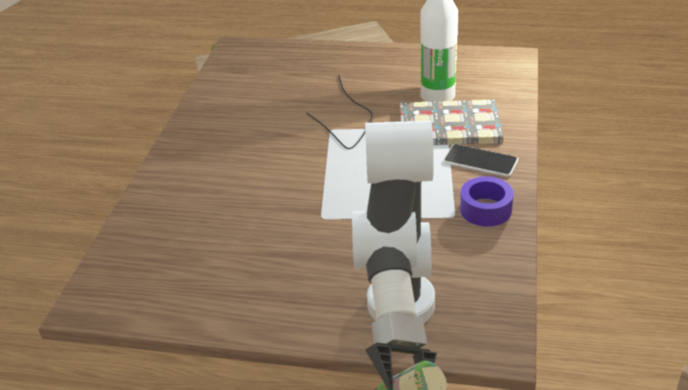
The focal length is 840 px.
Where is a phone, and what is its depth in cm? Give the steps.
Position in the image: (481, 160)
Edge pixels: (447, 153), (514, 167)
Size in pixels = sqrt((514 - 447)^2 + (167 - 153)^2) = 68 px
Real size ≈ 15.7 cm
Depth = focal length * real size / size in pixels = 840 * 15.7 / 68 = 193.9 cm
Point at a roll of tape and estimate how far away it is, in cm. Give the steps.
Position in the image: (484, 210)
Edge pixels: (460, 201), (512, 201)
Size in pixels = 512 - 460 = 52 px
Real size ≈ 10.6 cm
Depth = focal length * real size / size in pixels = 840 * 10.6 / 52 = 171.2 cm
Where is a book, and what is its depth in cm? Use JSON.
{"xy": [457, 120], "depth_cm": 201.7}
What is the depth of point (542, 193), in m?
3.16
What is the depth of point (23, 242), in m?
3.10
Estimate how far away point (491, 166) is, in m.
1.89
